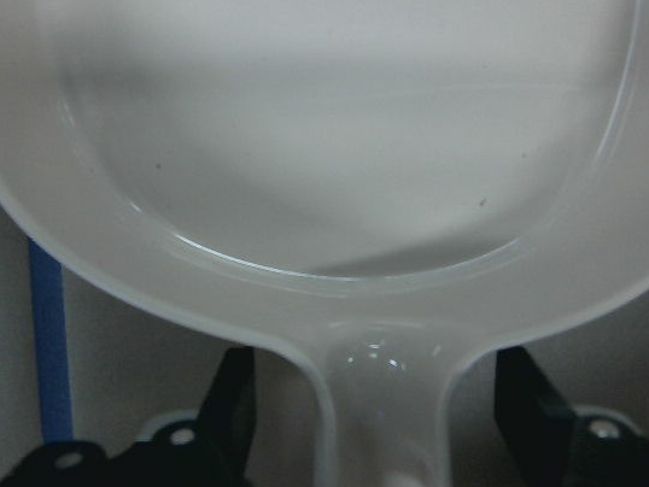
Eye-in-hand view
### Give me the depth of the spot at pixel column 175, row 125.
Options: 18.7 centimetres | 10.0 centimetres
18.7 centimetres

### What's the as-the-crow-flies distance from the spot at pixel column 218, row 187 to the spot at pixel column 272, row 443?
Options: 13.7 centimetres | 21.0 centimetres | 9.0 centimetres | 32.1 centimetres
9.0 centimetres

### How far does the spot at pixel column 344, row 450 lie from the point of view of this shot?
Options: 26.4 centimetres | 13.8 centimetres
13.8 centimetres

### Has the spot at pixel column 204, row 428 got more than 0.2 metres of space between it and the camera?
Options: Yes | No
No

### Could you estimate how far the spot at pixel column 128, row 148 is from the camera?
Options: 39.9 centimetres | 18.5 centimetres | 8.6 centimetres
18.5 centimetres

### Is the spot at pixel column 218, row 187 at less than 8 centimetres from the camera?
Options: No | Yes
No

